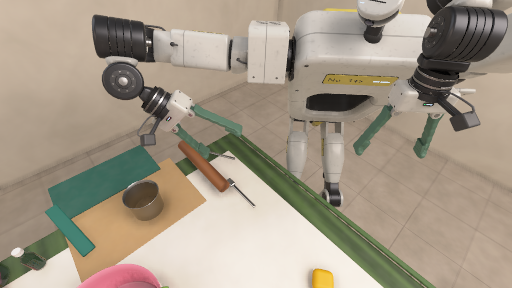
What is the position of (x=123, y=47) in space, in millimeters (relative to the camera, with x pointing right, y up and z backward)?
(-249, 181, -436)

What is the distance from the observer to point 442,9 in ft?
1.13

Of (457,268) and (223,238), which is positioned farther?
(457,268)

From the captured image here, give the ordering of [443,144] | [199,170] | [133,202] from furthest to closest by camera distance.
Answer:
1. [443,144]
2. [199,170]
3. [133,202]

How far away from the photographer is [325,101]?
1038mm

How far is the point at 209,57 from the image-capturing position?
68.6 centimetres

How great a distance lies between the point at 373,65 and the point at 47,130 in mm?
2238

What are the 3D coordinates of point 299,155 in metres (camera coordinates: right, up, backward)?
(0.219, -0.058, -1.169)

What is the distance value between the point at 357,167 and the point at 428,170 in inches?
24.33

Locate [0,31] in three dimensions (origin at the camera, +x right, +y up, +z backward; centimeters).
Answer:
(-148.7, 65.5, -135.0)

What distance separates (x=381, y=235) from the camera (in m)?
1.60

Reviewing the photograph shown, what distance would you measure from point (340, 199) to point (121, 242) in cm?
97.3

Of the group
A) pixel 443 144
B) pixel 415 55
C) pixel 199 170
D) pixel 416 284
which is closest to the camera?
pixel 415 55

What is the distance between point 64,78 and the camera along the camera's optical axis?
5.504 ft

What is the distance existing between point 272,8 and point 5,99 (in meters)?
2.49

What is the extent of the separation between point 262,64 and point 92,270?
816 millimetres

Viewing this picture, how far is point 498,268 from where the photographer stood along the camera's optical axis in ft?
4.82

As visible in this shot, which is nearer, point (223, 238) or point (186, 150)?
point (223, 238)

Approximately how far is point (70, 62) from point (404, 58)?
80.07 inches

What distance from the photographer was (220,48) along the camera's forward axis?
26.66 inches

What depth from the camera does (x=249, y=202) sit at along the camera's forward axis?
0.90 metres

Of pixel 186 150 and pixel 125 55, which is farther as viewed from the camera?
pixel 186 150

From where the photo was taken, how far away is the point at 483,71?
610 millimetres
